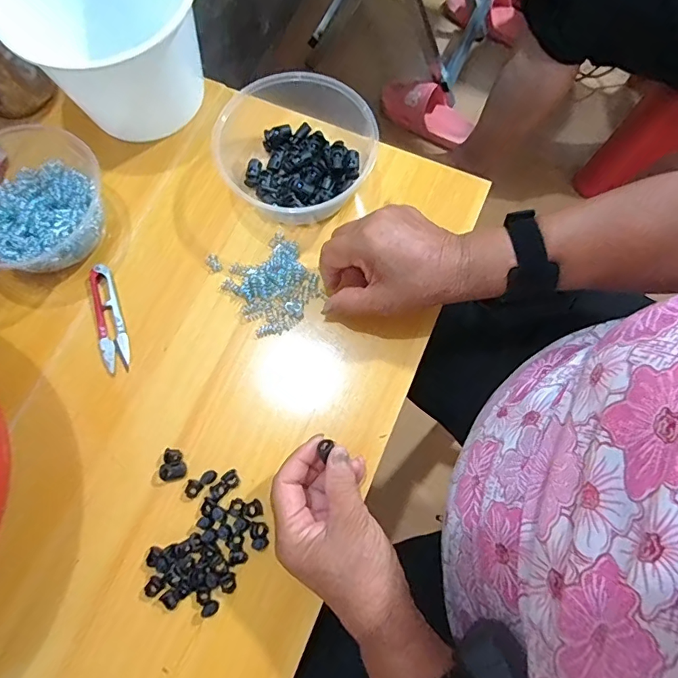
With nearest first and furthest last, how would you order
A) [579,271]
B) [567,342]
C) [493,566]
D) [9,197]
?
[493,566] < [579,271] < [567,342] < [9,197]

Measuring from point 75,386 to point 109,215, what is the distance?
0.167m

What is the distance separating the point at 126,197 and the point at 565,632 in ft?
1.586

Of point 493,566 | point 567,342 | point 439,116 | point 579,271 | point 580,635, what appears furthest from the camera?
point 439,116

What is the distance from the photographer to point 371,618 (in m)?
0.290

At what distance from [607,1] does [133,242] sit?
76.6cm

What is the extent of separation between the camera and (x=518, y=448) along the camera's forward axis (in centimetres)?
30.6

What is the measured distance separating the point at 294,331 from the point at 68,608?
0.914ft

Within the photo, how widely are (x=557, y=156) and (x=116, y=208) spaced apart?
96.7 centimetres

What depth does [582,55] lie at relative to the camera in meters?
0.789

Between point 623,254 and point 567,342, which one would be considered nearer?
point 623,254

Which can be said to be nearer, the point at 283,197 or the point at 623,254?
the point at 623,254

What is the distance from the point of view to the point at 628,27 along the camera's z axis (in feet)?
2.315

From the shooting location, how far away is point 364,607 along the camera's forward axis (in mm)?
293

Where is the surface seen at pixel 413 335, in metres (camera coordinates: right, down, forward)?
(0.066, -0.003, 0.415)

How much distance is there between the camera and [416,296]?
371 millimetres

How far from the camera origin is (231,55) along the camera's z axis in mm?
1015

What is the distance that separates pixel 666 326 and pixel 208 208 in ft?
1.266

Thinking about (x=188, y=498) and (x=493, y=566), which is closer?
(x=493, y=566)

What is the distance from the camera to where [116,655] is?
0.349 metres

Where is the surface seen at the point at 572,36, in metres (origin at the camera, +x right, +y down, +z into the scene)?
(0.386, -0.501, 0.775)

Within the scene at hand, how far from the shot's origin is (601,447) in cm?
22.1

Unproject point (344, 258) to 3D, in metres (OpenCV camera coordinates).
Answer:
(0.005, -0.064, 0.372)
